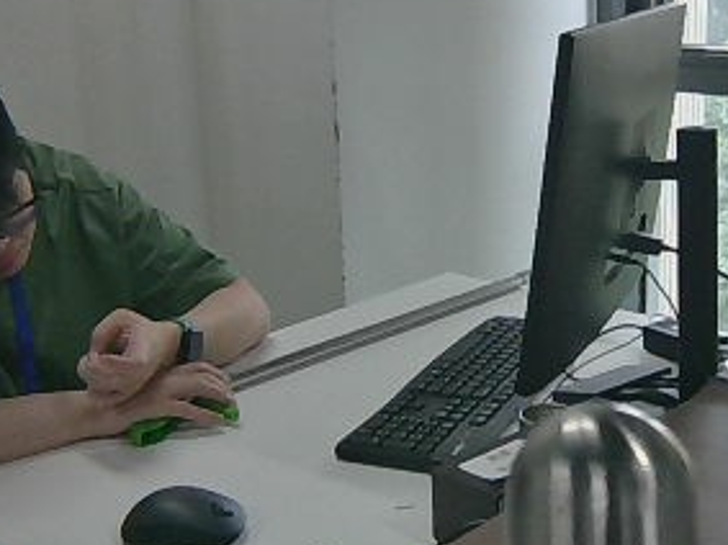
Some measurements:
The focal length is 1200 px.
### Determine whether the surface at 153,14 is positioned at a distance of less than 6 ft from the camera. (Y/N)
N.

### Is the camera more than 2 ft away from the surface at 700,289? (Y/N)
Y.

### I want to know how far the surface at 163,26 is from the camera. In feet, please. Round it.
8

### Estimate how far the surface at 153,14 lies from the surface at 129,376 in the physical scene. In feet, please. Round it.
5

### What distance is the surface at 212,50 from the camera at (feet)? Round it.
8

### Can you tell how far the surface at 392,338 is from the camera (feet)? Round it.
5

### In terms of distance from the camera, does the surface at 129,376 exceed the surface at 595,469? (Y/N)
Y.

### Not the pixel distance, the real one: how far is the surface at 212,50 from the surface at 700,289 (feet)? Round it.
5

